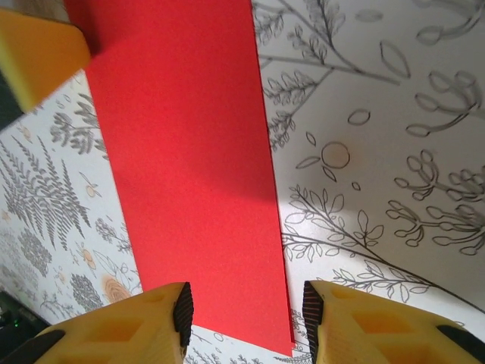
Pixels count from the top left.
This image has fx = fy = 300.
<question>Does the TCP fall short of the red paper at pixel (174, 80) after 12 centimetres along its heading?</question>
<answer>no</answer>
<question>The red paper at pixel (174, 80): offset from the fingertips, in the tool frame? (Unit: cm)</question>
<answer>The TCP reaches the red paper at pixel (174, 80) after a tool-frame translation of 3 centimetres left, 6 centimetres up and 6 centimetres forward.</answer>
